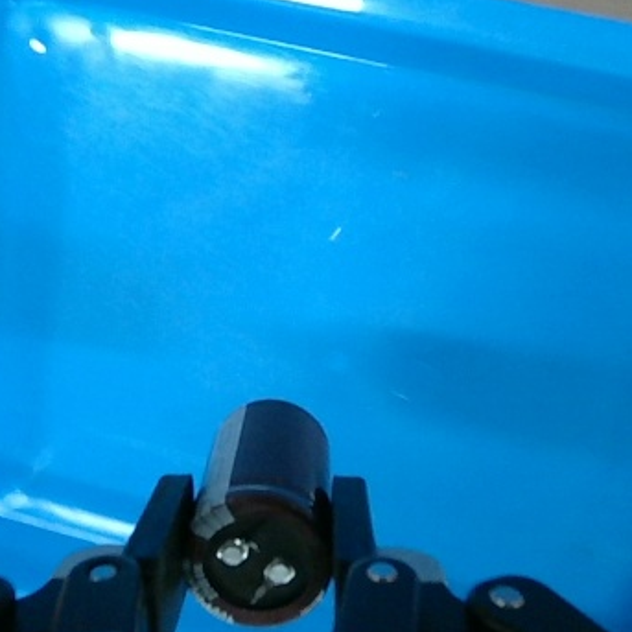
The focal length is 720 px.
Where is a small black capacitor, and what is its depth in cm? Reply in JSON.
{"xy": [260, 514], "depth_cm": 13.2}
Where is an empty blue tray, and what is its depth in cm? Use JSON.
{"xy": [409, 247], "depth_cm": 25.2}
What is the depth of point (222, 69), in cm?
24.2
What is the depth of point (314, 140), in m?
0.245
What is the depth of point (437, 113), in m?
0.237
